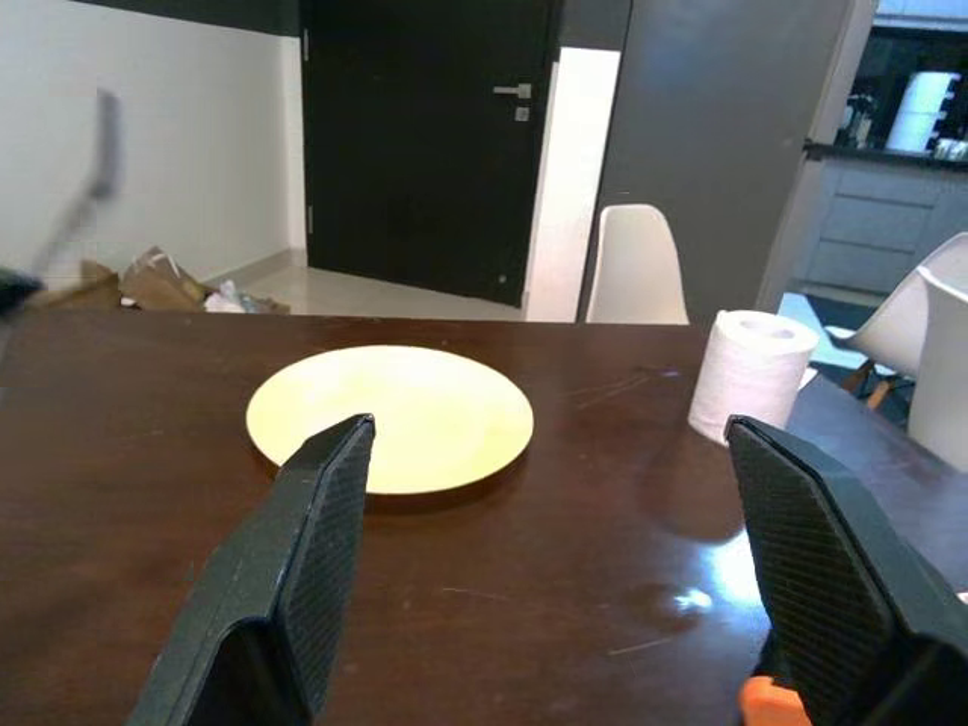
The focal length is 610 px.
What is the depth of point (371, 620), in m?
0.31
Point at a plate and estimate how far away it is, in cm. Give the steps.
Location: (456, 422)
Edges: (247, 420), (533, 420)
Apparent span = 533 - 247 = 286 px
Actual span ≈ 21.0 cm
Depth = focal length * actual span / apparent span = 610 * 21.0 / 286 = 44.8 cm
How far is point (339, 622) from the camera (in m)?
0.08
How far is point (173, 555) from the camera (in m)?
0.34
